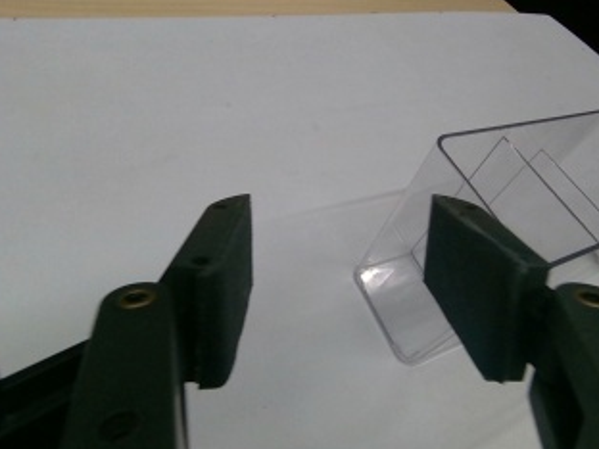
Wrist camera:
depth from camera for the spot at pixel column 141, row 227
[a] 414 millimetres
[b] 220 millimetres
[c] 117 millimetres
b
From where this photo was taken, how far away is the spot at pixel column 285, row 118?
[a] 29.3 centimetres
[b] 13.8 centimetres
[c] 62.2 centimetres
a
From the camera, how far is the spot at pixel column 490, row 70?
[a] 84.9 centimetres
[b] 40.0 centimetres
b
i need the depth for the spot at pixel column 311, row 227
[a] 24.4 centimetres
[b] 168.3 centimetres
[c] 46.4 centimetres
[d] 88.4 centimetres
a
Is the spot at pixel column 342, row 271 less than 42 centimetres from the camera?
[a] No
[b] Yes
b
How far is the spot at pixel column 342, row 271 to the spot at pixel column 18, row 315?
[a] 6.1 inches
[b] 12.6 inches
a
